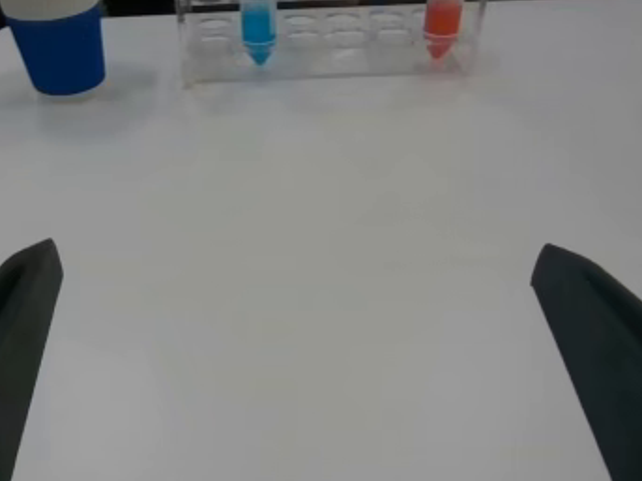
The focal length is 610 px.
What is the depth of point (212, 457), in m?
0.246
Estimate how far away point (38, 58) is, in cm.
44.8
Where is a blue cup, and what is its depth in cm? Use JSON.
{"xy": [45, 6], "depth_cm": 41.7}
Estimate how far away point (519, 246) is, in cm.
33.6
